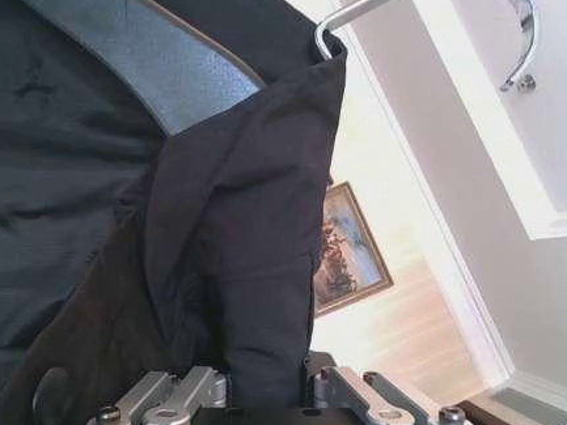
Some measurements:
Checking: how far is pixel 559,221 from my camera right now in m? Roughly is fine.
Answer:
2.7 m
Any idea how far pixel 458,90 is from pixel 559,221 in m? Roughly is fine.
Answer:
0.9 m
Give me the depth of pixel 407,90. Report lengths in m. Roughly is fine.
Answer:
3.5 m
